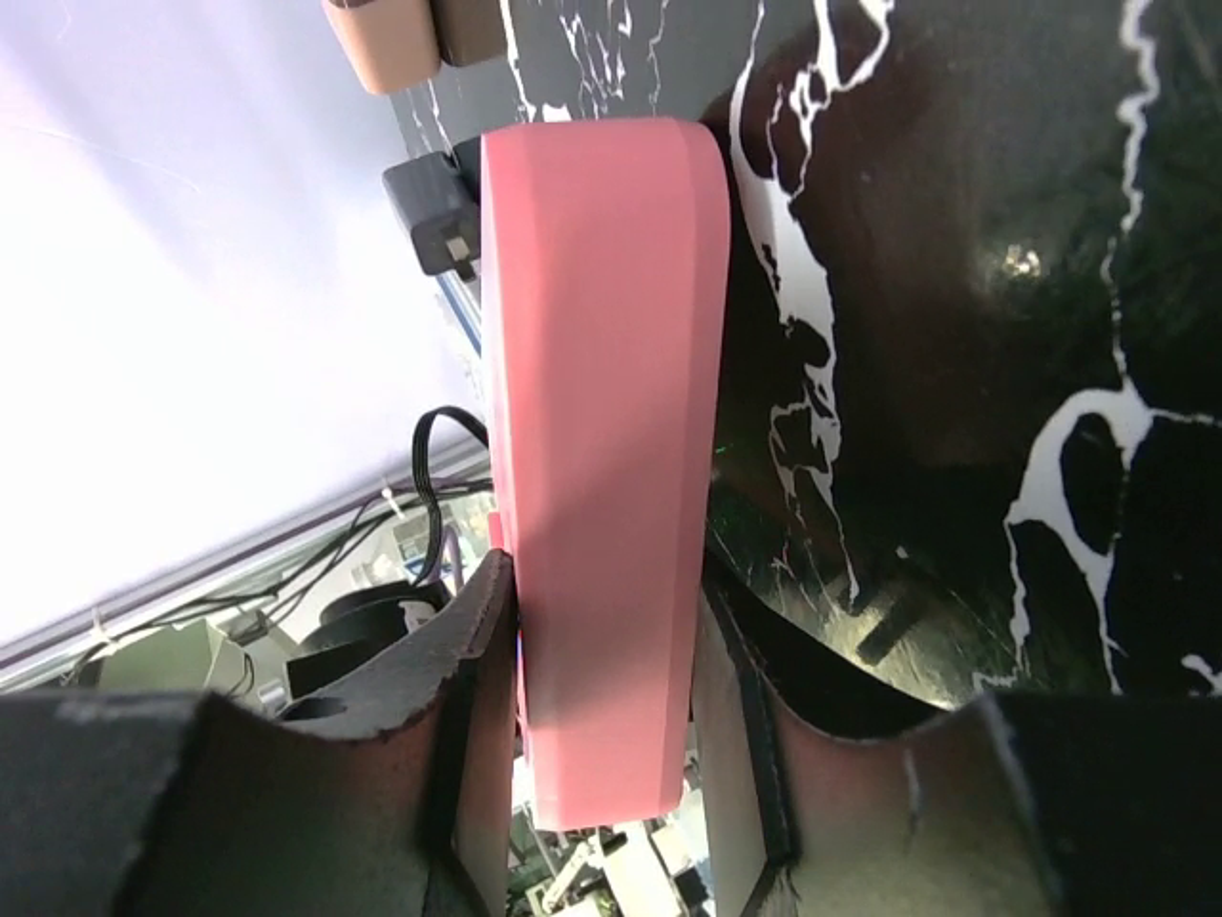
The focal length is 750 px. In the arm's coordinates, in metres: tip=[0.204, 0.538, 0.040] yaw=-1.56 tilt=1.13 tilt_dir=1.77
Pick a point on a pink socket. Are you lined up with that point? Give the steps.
Pink socket: at (602, 342)
Going straight down, the gripper lands at: (741, 504)
Gap right in the picture ≈ -0.003 m
Gap up in the picture ≈ 0.063 m
Picture right, in the arm's axes = (cos(yaw), sin(yaw)) = (cos(-1.56), sin(-1.56)) = (0.011, -1.000)
Picture up, in the arm's axes = (-sin(yaw), cos(yaw)) = (1.000, 0.011)
Move = gap right × picture right + gap up × picture up = -0.003 × (0.011, -1.000) + 0.063 × (1.000, 0.011) = (0.063, 0.004) m
Target = tip + move = (0.204, 0.538) + (0.063, 0.004) = (0.267, 0.542) m
Length of the move = √(0.063² + 0.004²) = 0.063 m
Lined up (within 0.02 m)? 0.063 ≥ 0.02, so no
